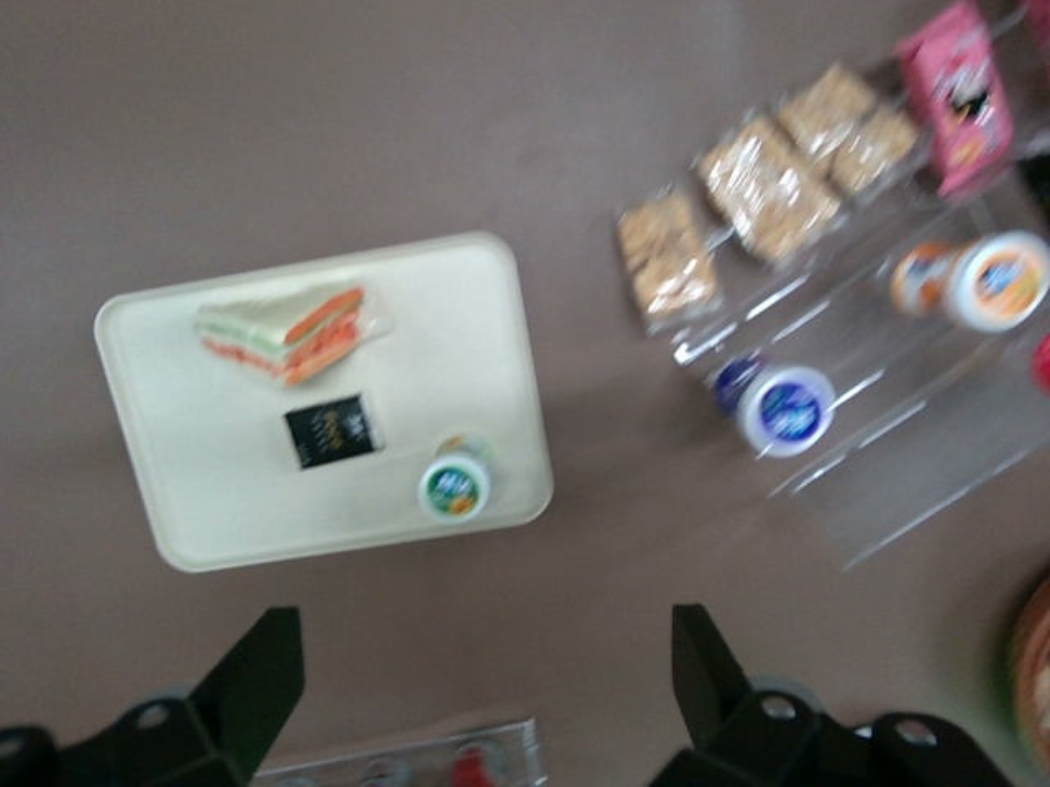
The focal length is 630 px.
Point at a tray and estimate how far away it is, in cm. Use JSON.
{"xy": [227, 495], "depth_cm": 59.8}
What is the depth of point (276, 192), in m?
0.546
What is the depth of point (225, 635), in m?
0.628
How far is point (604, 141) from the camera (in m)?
0.537
